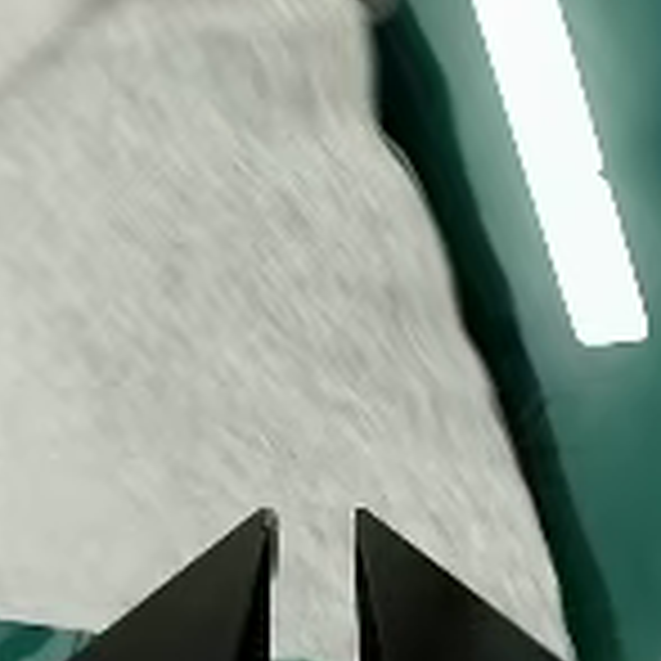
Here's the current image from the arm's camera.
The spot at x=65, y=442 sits 35.0 cm from the camera.
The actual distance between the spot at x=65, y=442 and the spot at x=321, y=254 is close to 13.8 cm.
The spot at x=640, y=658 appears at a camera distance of 28.7 cm.
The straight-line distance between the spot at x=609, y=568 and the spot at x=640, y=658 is 3.1 cm.
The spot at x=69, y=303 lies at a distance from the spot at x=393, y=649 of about 19.8 cm.
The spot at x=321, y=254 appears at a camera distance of 26.2 cm.
